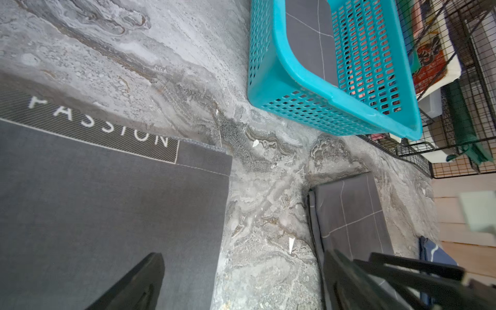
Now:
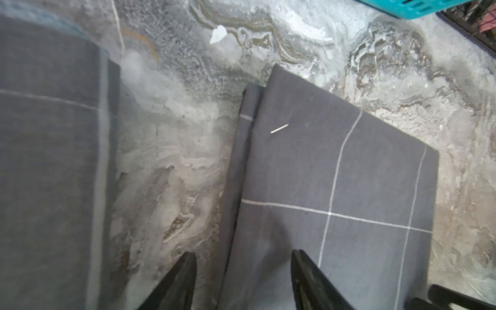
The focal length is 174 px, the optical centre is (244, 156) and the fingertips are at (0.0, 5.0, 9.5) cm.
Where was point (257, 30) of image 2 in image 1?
[270, 141]
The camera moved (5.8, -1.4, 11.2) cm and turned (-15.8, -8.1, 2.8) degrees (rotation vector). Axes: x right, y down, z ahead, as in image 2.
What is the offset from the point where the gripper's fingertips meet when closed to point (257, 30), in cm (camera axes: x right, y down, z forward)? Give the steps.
Match in image 1: (270, 141)
Lens distortion: small, but non-square pixels can throw off triangulation
Estimated depth ~ 10.6 cm
Right of the camera ~ 0.8 cm
Down from the camera ~ -7.2 cm
From the fingertips = (right, down, depth) - fingertips = (0.8, -7.2, 10.6) - (0.0, 5.0, 9.5) = (0.8, -12.2, 1.1) cm
Between the fingers? no
